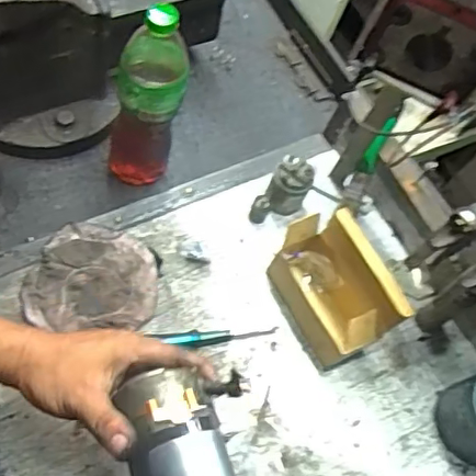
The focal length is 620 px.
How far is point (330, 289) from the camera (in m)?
0.665
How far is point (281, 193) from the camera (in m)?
0.743
